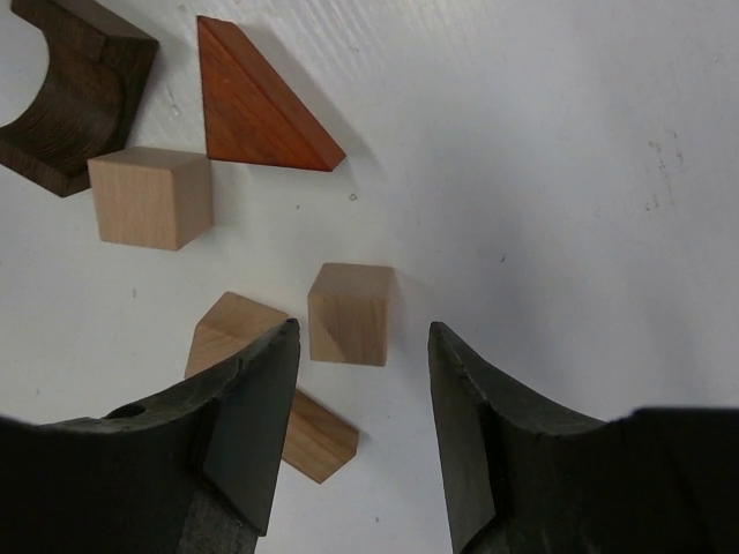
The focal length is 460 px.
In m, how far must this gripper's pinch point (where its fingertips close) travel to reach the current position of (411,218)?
0.053

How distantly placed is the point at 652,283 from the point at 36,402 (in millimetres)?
308

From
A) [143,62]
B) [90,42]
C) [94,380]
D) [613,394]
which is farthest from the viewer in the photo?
[94,380]

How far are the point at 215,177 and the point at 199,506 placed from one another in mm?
137

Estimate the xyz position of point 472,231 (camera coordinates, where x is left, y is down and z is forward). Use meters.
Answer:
(-0.037, -0.017, 0.178)

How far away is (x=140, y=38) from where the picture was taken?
0.149m

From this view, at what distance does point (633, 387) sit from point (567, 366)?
3.2cm

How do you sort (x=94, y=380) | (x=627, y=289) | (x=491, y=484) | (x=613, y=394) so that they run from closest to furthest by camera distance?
(x=491, y=484), (x=627, y=289), (x=613, y=394), (x=94, y=380)

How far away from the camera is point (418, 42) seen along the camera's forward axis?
15.2 centimetres

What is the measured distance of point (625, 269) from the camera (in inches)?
7.01

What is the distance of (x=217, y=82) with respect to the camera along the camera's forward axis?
0.136 meters

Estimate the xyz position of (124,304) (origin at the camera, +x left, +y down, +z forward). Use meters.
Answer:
(0.118, 0.014, 0.209)

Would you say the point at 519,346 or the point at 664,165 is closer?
the point at 664,165

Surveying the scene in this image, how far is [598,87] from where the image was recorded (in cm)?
15.2

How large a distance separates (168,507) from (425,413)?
16.8 cm

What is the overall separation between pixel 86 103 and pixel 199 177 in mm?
46

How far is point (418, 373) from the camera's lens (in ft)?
0.685

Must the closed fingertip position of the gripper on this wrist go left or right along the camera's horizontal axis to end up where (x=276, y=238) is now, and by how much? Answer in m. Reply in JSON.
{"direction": "left", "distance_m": 0.037}

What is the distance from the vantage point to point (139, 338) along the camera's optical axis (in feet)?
0.711

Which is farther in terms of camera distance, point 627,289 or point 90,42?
point 627,289

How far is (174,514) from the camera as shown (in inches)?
2.54

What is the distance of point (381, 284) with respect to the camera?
0.173 meters

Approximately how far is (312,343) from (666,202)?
14.2 cm

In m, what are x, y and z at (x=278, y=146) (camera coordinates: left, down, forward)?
(0.031, -0.040, 0.142)

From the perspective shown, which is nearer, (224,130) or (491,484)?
(491,484)

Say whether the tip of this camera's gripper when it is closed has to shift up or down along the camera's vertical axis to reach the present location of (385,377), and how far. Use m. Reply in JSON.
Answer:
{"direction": "down", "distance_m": 0.030}

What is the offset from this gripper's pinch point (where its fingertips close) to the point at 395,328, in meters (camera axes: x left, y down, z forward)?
(-0.013, 0.005, 0.051)
